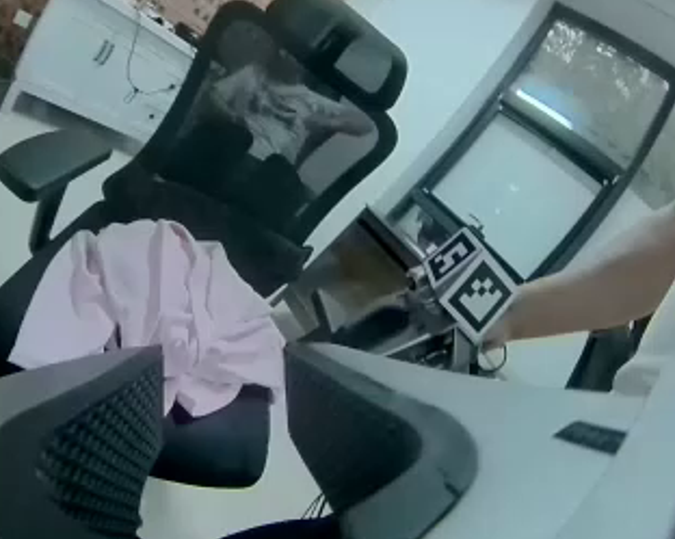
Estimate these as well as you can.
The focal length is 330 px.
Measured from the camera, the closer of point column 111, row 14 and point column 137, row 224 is point column 137, row 224.
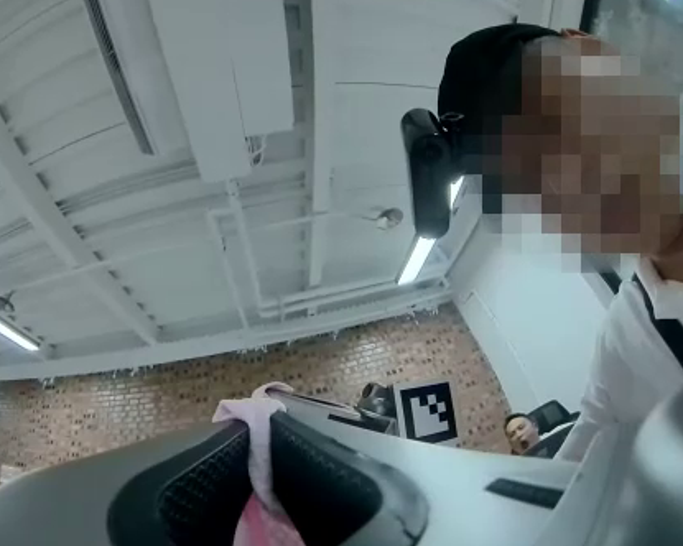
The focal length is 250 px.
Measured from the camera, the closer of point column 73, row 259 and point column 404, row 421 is point column 404, row 421.
